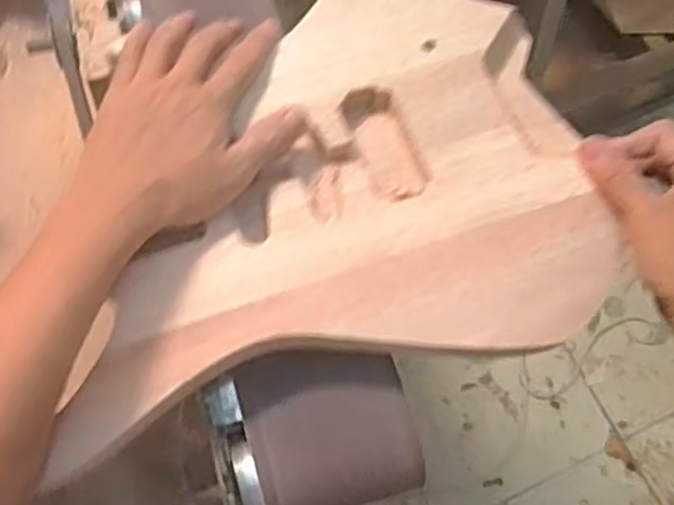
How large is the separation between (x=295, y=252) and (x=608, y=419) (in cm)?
119.4

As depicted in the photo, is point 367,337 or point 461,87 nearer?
point 367,337

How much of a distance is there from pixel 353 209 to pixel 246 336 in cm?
10.4

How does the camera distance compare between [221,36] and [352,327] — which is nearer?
[352,327]

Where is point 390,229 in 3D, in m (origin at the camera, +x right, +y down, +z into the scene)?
(0.031, -0.015, 0.451)

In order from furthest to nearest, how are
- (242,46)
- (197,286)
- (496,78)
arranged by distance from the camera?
(496,78) → (242,46) → (197,286)

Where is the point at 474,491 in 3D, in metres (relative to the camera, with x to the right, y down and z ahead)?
(0.249, 0.440, 1.403)

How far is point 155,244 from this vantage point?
1.370 ft

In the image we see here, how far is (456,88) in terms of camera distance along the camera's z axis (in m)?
0.495

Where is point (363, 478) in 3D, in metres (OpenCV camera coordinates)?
(0.014, 0.133, 0.444)

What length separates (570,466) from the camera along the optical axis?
142.7 cm

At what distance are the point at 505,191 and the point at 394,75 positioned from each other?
0.107 m

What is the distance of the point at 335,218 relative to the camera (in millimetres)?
462

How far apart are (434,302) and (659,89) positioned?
4.742 feet

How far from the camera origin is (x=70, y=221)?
1.221ft

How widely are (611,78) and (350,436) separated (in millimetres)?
1427

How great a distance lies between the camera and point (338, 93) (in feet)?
1.571

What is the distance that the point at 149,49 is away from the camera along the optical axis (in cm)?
45.8

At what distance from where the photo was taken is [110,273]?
37.8 cm

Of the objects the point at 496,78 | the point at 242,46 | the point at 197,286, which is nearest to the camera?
the point at 197,286

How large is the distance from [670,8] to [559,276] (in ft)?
4.507

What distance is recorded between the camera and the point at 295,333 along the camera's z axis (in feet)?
1.392

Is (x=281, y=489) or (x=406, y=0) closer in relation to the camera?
(x=281, y=489)
